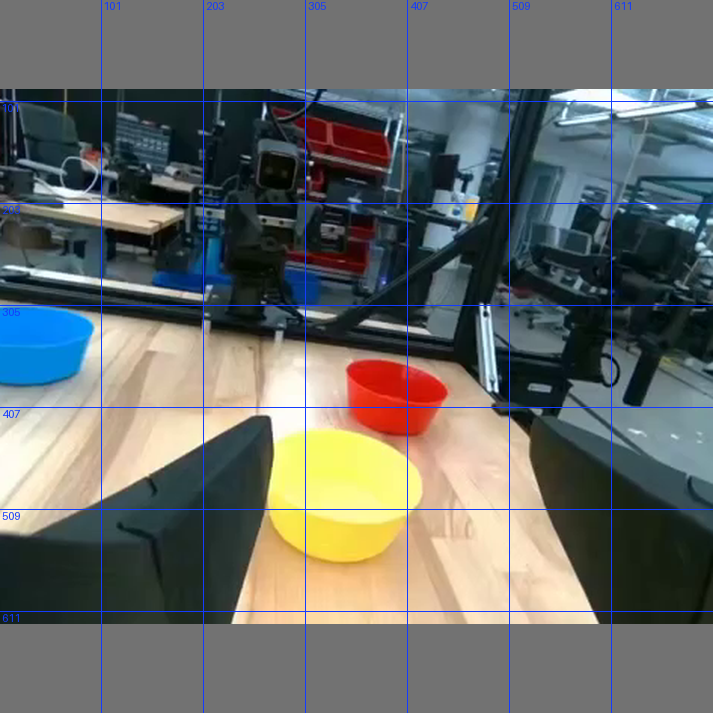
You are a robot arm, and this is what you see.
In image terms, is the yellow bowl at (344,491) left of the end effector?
yep
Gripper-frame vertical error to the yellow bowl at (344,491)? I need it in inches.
down by 7.6
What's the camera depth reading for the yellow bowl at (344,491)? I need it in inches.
16.3
